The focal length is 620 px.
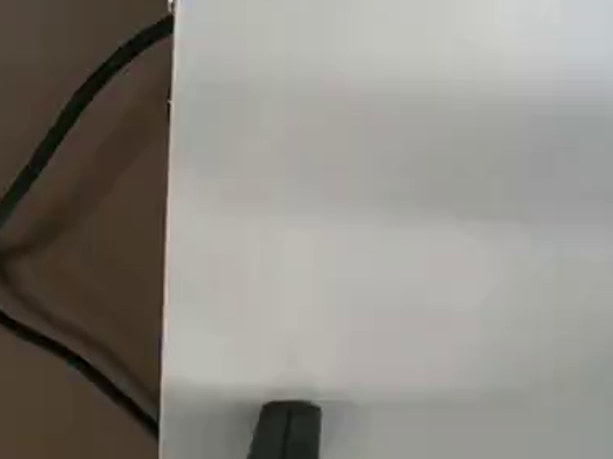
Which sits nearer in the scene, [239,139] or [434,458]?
[239,139]

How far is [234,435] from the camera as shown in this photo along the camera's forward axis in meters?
0.156

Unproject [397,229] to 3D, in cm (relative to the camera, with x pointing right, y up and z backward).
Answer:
(2.1, 0.0, -14.3)

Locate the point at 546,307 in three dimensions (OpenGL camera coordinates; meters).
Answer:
(0.059, -0.019, -0.151)

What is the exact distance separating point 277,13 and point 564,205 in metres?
0.079

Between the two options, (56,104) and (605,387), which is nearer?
(605,387)

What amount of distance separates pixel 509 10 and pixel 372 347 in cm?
8.3

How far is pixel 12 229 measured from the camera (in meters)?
0.353

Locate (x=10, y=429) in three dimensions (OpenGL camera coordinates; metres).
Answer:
(-0.183, -0.124, -0.385)

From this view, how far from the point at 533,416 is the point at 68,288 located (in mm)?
284

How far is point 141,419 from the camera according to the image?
1.220 feet

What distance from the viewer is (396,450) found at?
15.9 centimetres

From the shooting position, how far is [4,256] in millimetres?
357

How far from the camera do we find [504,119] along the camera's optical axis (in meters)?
0.138

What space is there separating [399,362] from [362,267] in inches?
1.04

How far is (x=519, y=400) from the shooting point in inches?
6.19

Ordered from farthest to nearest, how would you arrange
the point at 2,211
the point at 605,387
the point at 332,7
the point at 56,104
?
the point at 56,104
the point at 2,211
the point at 605,387
the point at 332,7

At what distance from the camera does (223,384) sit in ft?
0.499

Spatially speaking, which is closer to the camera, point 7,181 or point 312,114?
point 312,114

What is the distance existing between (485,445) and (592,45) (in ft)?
0.334

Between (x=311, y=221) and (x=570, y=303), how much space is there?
0.068m

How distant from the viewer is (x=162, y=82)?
0.333 meters

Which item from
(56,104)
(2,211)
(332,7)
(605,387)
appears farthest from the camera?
(56,104)
